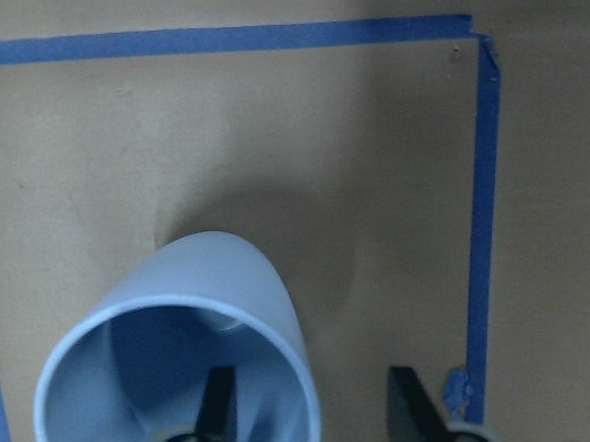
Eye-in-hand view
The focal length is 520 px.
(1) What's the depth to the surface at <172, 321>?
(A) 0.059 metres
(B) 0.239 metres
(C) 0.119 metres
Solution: B
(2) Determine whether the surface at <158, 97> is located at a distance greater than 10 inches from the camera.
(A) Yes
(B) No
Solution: B
